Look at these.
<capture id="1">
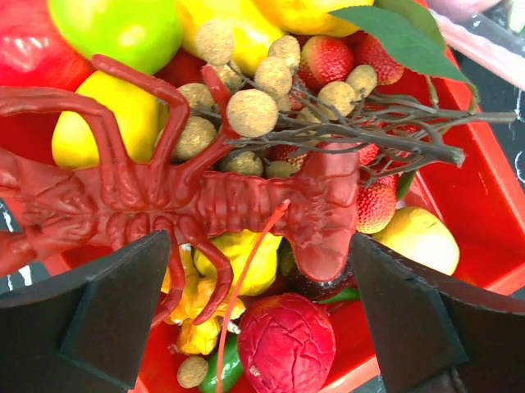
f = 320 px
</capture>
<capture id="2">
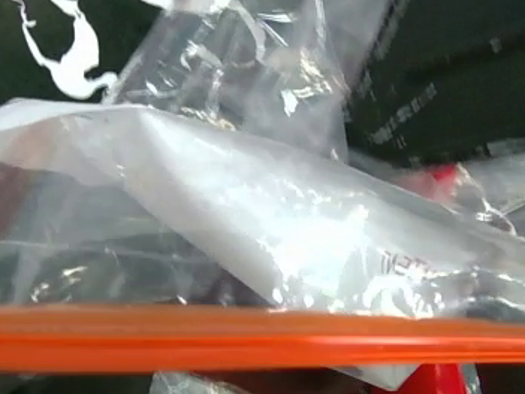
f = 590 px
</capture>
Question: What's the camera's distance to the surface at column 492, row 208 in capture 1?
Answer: Around 0.23 m

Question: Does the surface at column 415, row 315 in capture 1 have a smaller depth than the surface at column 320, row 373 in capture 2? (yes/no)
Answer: Yes

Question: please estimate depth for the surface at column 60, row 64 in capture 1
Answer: Around 0.20 m

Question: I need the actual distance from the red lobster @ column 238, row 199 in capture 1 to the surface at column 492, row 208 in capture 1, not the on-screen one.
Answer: Around 0.18 m

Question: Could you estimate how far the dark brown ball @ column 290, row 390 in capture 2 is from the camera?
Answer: Around 0.17 m

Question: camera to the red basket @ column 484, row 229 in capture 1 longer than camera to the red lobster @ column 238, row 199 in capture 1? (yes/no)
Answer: Yes

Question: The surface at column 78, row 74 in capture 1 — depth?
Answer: Around 0.21 m

